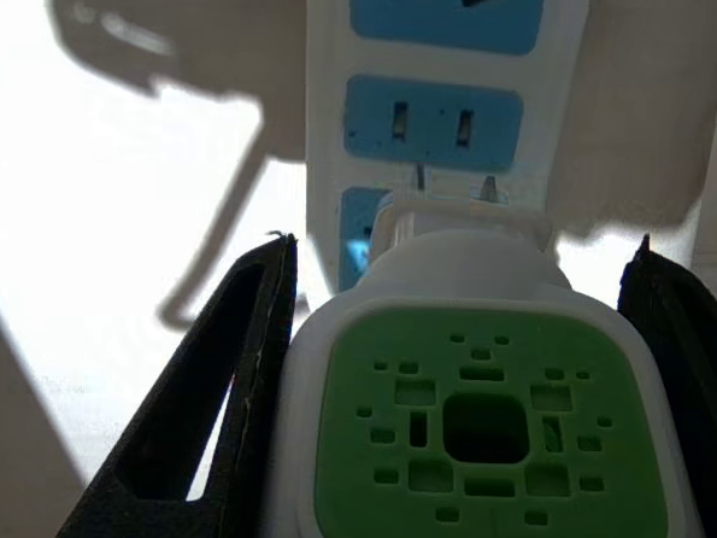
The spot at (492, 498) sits 3.0 inches from the camera.
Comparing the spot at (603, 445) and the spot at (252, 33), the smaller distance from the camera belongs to the spot at (603, 445).
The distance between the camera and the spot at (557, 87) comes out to 5.9 inches.
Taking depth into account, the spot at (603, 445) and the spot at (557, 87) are 3.5 inches apart.
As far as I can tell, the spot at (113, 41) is 7.3 inches from the camera.
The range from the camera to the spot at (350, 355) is 3.5 inches.
